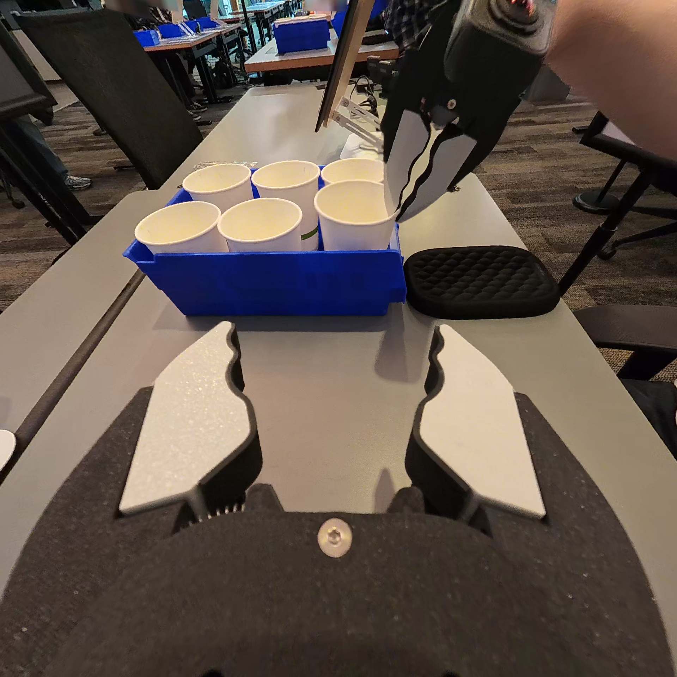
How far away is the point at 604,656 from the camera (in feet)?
0.134

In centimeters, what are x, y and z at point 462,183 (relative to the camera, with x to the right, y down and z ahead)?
(24.9, -31.2, 57.1)

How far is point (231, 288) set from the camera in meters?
0.322

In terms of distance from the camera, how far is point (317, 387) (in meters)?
0.295

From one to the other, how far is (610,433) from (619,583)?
279mm

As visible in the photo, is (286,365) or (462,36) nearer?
(462,36)

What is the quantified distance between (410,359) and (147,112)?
1.252 meters

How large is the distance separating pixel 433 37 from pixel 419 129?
51 millimetres

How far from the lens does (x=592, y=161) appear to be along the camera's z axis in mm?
2163

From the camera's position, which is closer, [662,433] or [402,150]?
[402,150]

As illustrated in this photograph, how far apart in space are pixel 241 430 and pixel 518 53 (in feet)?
0.624

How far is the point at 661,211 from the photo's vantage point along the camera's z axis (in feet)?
4.815

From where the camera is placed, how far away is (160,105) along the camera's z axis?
1.018 metres

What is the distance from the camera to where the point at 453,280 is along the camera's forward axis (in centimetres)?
36.1

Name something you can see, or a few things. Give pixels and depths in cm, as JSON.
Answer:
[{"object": "blue bin", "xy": [271, 282], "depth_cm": 31.0}, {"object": "stand", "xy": [340, 73], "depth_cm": 56.5}, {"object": "black padded mat", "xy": [480, 282], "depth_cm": 35.4}]

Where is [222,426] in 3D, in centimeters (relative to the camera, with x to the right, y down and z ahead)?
(-3.0, 2.3, 7.4)

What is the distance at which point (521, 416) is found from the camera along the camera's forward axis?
0.259 feet

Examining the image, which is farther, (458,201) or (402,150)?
(458,201)
